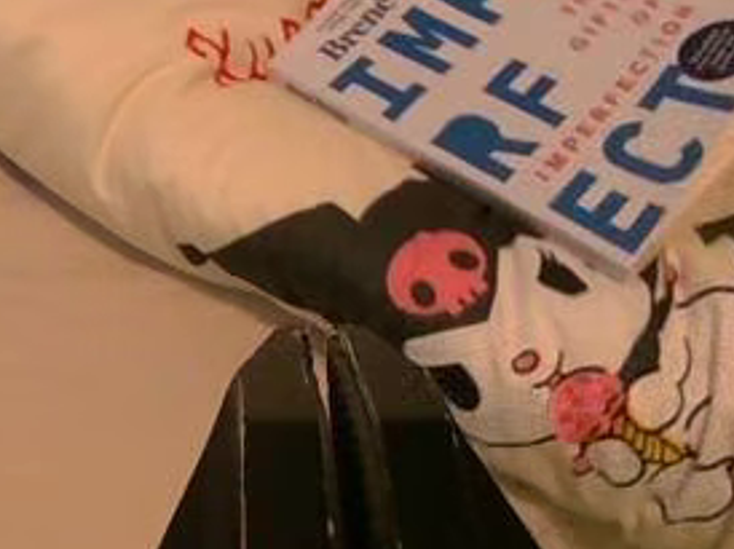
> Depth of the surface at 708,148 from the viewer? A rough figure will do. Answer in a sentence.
The surface at 708,148 has a depth from the camera of 43cm.
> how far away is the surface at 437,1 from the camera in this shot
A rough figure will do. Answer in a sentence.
The estimated depth of the surface at 437,1 from the camera is 50cm.
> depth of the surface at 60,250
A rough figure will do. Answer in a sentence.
In camera coordinates, the surface at 60,250 has a depth of 48cm.
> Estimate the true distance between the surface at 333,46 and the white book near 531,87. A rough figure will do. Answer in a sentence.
In the real scene, the surface at 333,46 and the white book near 531,87 are separated by 9cm, point to point.
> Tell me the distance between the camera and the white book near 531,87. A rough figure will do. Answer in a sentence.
The picture puts the white book near 531,87 at a depth of 47cm.
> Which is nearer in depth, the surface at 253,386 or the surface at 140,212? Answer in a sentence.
Between the surface at 253,386 and the surface at 140,212, the lens is nearest to the surface at 253,386.
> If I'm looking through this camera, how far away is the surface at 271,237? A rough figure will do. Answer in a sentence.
The distance between the lens and the surface at 271,237 is 43cm.
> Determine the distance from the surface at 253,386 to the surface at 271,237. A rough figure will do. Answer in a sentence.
The real-world distance between the surface at 253,386 and the surface at 271,237 is approximately 34cm.
